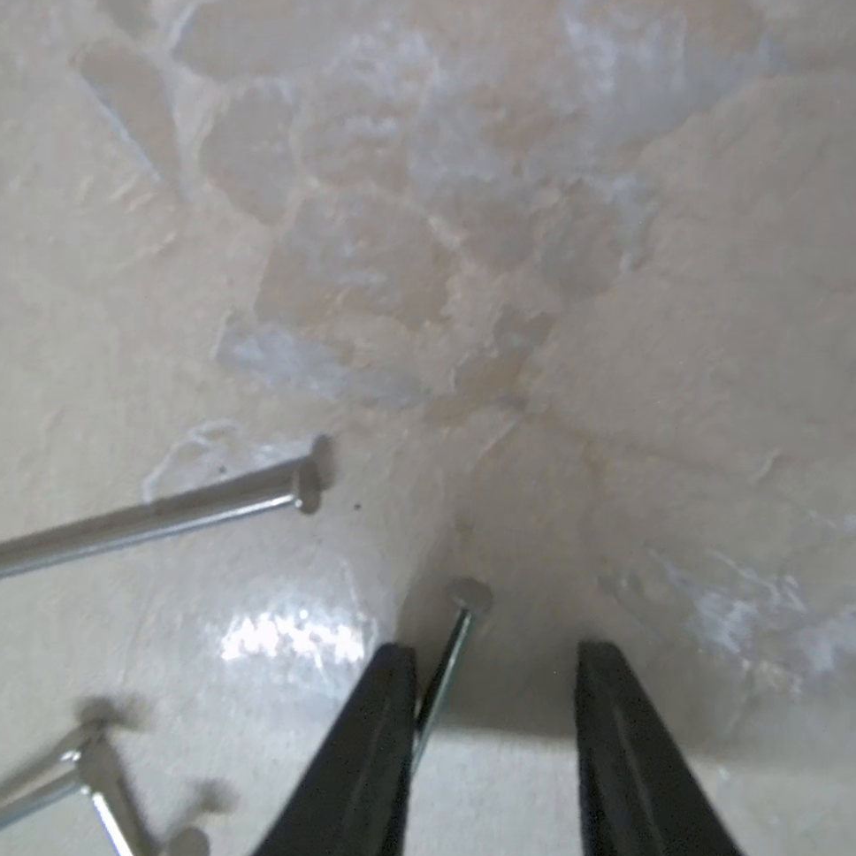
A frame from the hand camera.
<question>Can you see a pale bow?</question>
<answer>No</answer>
